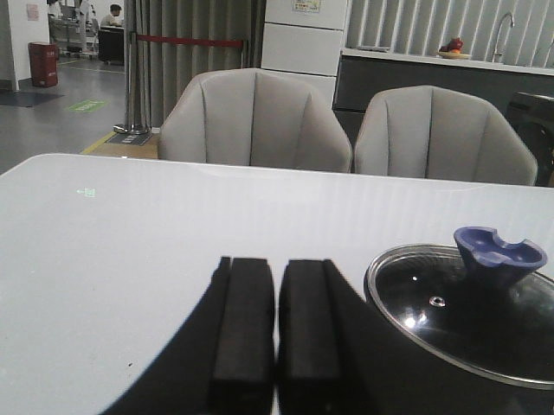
Quick check: how far is the spot at (35,221) from the spot at (441,382)?
A) 609 mm
B) 363 mm
A) 609 mm
Does the spot at (147,266) lie beyond 700 mm of the camera?
A) No
B) Yes
A) No
What distance is the spot at (217,77) from the camera at?
A) 2434 mm
B) 1129 mm
C) 523 mm
B) 1129 mm
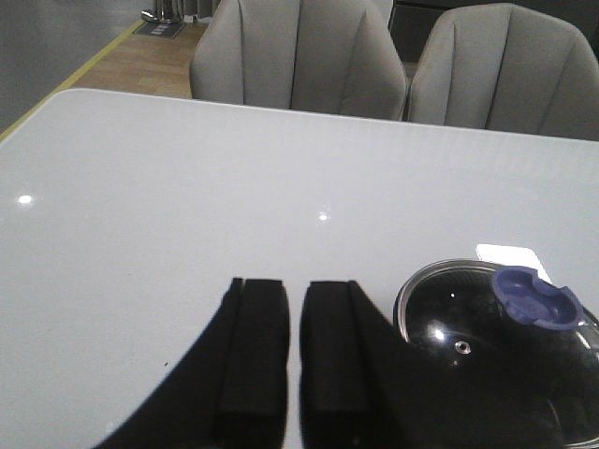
Quick check: how far is the spot at (284,237) from the spot at (547,373)?
A) 313 mm
B) 462 mm
A) 313 mm
Does the spot at (547,373) lie beyond 200 mm of the camera?
A) No
B) Yes
B) Yes
What distance is the spot at (547,44) from the camera at?
A) 1678 mm
B) 1099 mm
B) 1099 mm
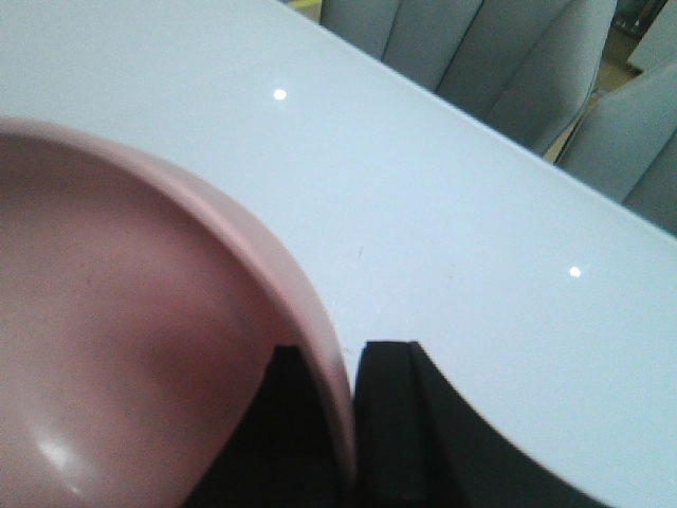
Quick check: how far is the spot at (63,149) from the spot at (33,306)?
A) 136 mm
B) 29 mm
C) 63 mm
D) 14 mm
C) 63 mm
Does the spot at (653,369) lie beyond 630 mm of the camera?
A) No
B) Yes
A) No
What distance is the spot at (523,315) from the camera at?
A) 469 mm
B) 2643 mm
C) 1485 mm
D) 834 mm
A) 469 mm
